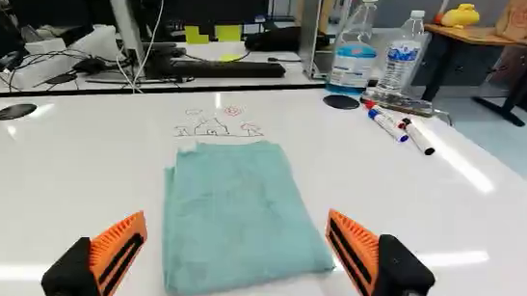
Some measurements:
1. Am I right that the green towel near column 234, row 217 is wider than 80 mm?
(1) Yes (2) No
(1)
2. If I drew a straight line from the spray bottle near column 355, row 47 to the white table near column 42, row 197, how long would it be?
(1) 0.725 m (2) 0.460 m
(1)
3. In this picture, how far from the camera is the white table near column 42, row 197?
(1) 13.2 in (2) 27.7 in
(1)
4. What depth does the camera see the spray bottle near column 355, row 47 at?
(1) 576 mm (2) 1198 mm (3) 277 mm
(1)
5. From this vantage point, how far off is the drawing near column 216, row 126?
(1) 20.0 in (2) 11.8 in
(1)
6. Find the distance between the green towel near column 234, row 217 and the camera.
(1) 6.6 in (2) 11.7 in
(2)
